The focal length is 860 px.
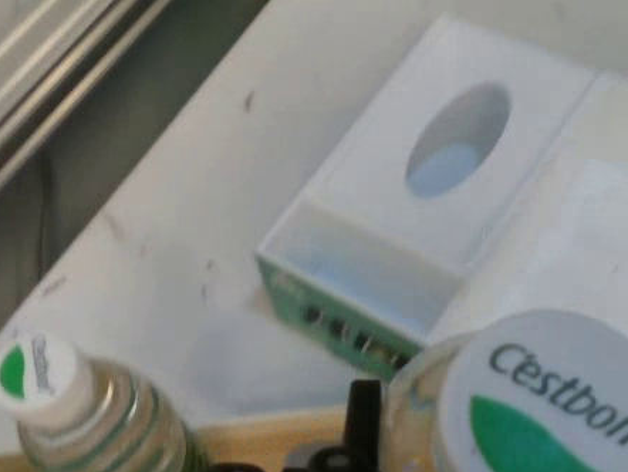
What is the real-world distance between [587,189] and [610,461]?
0.42m

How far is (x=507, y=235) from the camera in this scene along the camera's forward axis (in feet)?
1.46

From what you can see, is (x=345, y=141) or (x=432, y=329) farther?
(x=345, y=141)

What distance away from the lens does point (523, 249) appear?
50.2 cm

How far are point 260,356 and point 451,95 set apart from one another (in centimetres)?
18.8

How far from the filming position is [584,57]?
59.6cm

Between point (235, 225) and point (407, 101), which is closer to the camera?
point (407, 101)

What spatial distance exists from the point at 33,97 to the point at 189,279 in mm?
241

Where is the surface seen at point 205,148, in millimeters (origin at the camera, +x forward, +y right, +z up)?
(602, -75, 61)

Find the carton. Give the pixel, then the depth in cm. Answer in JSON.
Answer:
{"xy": [448, 202], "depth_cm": 45.5}

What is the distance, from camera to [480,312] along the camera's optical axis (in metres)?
0.47

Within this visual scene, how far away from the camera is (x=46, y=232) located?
0.88 m

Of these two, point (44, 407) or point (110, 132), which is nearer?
point (44, 407)

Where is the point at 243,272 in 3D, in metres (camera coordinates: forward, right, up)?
(0.542, -0.044, -0.023)

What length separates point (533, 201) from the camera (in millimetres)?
461

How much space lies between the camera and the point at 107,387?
0.33 m

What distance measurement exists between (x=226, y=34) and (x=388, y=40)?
38.1cm

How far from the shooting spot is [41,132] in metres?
0.71
